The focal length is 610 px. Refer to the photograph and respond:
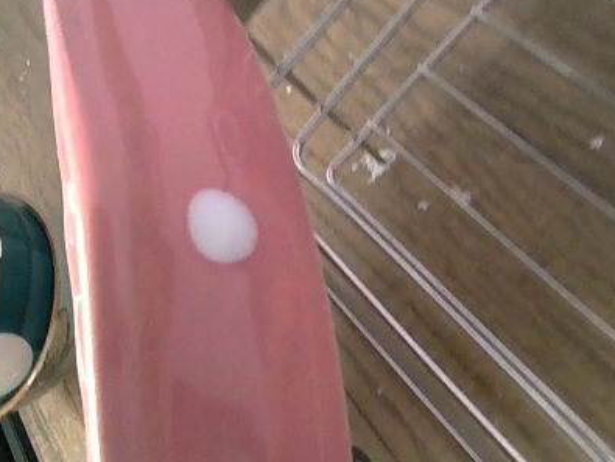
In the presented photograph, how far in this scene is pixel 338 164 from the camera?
11.54 inches

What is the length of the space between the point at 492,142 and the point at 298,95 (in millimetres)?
102

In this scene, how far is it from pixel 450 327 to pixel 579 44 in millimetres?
125

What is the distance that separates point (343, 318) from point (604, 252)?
107 millimetres

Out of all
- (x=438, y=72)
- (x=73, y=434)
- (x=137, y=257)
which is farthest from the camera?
(x=73, y=434)

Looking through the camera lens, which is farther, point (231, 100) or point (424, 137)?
point (424, 137)

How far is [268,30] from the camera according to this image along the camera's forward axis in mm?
334

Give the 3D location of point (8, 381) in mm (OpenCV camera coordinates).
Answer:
(-139, 70, 267)

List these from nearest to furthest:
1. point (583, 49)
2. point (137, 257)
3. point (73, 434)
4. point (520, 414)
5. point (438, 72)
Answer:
point (137, 257) → point (520, 414) → point (583, 49) → point (438, 72) → point (73, 434)

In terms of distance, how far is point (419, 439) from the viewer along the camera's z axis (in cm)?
24.5

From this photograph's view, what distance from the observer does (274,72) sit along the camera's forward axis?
0.321 m

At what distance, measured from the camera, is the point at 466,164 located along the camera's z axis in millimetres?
266

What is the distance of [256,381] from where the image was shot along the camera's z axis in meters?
0.054

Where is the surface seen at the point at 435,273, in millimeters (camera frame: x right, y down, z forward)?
(53, 18, 260)

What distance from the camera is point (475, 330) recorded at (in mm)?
247

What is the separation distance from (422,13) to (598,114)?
0.094m

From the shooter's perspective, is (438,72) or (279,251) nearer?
(279,251)

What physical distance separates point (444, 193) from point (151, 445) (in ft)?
0.763

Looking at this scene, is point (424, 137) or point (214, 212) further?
point (424, 137)

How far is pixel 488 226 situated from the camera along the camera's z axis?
0.837 ft

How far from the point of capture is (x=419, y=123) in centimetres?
28.0

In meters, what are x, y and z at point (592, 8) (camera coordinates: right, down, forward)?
(0.114, -0.089, 0.259)
